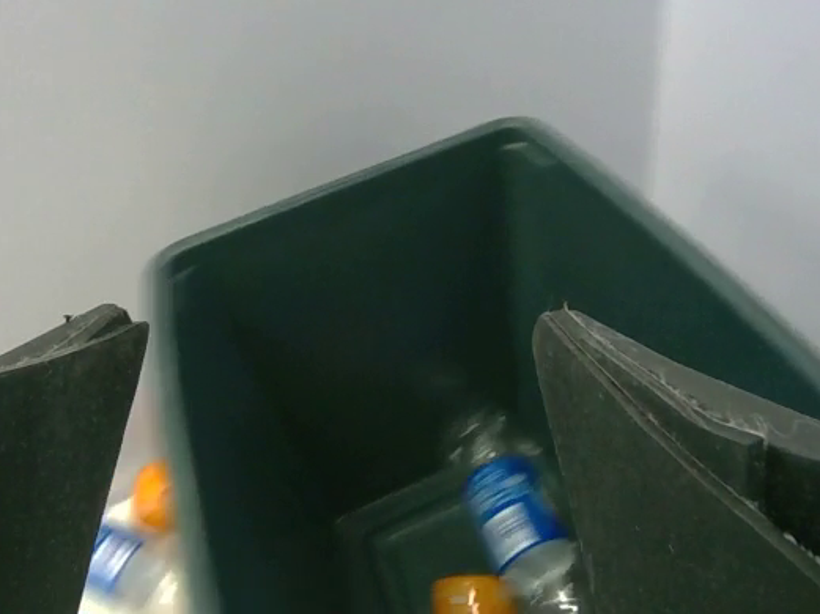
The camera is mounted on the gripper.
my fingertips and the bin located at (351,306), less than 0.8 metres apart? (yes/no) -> yes
